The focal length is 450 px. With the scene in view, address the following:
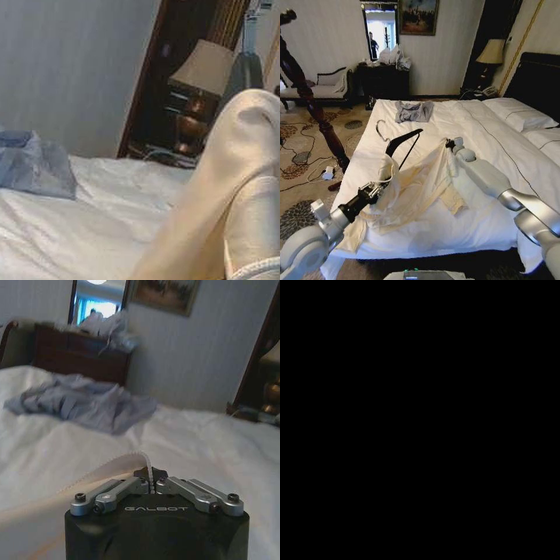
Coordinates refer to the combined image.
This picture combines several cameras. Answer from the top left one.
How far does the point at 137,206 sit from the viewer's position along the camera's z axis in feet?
4.434

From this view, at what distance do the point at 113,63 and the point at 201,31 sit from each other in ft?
2.588

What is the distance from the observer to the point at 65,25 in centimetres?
373.8

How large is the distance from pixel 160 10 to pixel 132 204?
288.6 centimetres

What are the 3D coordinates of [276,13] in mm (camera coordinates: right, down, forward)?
(841, -781, 2757)

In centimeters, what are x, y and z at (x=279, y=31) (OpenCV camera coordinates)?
(84.8, -66.4, 272.3)

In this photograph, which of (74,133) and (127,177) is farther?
(74,133)

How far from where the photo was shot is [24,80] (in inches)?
145.71

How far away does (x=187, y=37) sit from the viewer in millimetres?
3956

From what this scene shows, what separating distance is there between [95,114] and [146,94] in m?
0.468

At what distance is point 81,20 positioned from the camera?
3.786 meters

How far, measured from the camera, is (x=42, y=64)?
3734 millimetres

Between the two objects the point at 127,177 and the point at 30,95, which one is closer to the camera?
the point at 127,177

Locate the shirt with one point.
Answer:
(246, 174)

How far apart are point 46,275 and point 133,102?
334.9 cm

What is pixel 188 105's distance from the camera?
2.966m

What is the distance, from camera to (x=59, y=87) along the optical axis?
382.6cm
